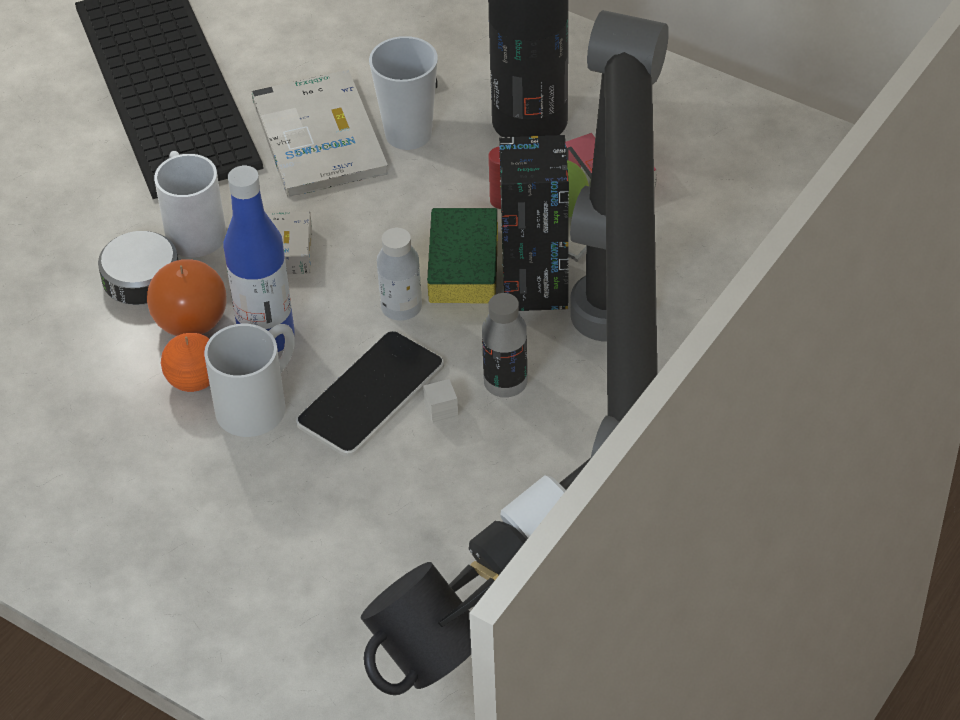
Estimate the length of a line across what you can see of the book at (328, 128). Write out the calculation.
Actual size ≈ 12.0 cm
Endpoints: (271, 150), (367, 115)
Apparent size = √((367 - 271)² + (150 - 115)²) = 102 px
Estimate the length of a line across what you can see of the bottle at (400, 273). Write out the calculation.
Actual size ≈ 4.3 cm
Endpoints: (378, 275), (419, 272)
Apparent size = √((419 - 378)² + (275 - 272)²) = 41 px
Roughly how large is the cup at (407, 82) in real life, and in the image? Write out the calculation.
Actual size ≈ 12.6 cm
Endpoints: (398, 37), (421, 146)
Apparent size = √((421 - 398)² + (146 - 37)²) = 111 px
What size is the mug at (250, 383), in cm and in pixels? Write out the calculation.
Actual size ≈ 11.4 cm
Endpoints: (250, 324), (250, 436)
Apparent size = 436 - 324 = 112 px
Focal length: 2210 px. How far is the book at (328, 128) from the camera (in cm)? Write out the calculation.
Distance = focal length · actual size / apparent size = 2210 · 12.0 / 102 = 260.0 cm
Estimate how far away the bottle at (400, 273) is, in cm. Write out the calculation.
Distance = focal length · actual size / apparent size = 2210 · 4.3 / 41 = 231.8 cm
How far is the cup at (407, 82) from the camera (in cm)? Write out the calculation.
Distance = focal length · actual size / apparent size = 2210 · 12.6 / 111 = 250.9 cm
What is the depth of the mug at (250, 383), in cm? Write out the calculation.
Distance = focal length · actual size / apparent size = 2210 · 11.4 / 112 = 224.9 cm
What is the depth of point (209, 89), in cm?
257.6
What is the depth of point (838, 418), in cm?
220.6
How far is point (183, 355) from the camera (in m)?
2.251
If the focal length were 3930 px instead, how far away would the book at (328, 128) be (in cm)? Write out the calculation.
Distance = focal length · actual size / apparent size = 3930 · 12.0 / 102 = 462.4 cm
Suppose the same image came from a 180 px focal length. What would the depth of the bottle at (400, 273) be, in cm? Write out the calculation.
Distance = focal length · actual size / apparent size = 180 · 4.3 / 41 = 18.9 cm
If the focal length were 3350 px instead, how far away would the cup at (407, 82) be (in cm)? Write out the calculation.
Distance = focal length · actual size / apparent size = 3350 · 12.6 / 111 = 380.3 cm
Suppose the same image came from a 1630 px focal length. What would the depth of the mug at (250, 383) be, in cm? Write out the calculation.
Distance = focal length · actual size / apparent size = 1630 · 11.4 / 112 = 165.9 cm
